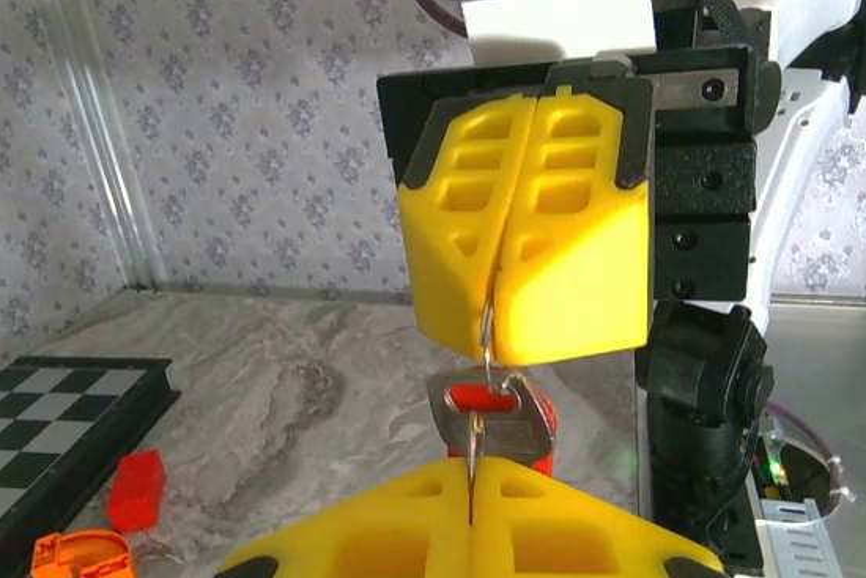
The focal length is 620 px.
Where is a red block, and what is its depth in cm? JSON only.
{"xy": [134, 500], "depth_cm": 47.2}
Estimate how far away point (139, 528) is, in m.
0.48
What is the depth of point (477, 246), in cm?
11.3
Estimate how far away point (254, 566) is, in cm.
6.3
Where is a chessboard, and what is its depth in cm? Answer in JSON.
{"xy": [37, 440], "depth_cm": 52.4}
